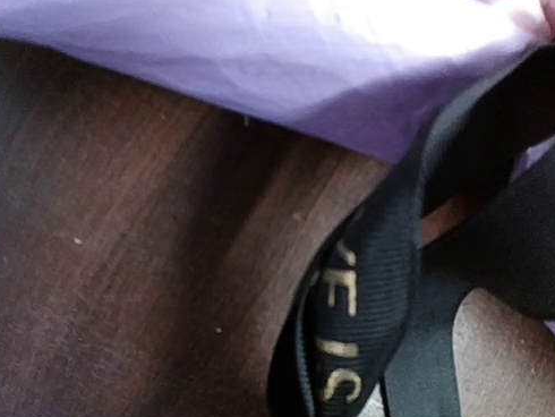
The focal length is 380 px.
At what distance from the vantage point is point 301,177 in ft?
0.329

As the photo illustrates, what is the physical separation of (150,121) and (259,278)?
1.99 inches

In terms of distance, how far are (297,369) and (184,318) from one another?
42 millimetres

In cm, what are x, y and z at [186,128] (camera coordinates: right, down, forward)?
(-2.4, -2.1, 9.8)

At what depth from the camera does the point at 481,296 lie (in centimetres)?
10.4

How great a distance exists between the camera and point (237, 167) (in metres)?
0.098

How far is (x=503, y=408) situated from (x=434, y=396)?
3.3cm

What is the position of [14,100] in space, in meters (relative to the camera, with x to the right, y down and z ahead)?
(-0.078, -0.032, 0.092)

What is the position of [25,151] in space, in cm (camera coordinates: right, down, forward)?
(-7.2, -1.7, 9.2)

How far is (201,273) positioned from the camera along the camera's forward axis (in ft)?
0.312

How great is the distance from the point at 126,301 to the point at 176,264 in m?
0.017

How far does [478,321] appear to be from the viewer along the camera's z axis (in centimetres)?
10.3

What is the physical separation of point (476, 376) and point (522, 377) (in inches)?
0.88

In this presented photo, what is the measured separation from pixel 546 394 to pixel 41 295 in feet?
0.565

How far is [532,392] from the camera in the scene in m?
0.104

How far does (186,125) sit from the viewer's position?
98 mm

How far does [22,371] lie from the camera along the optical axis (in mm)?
86

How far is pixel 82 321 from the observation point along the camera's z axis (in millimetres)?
90
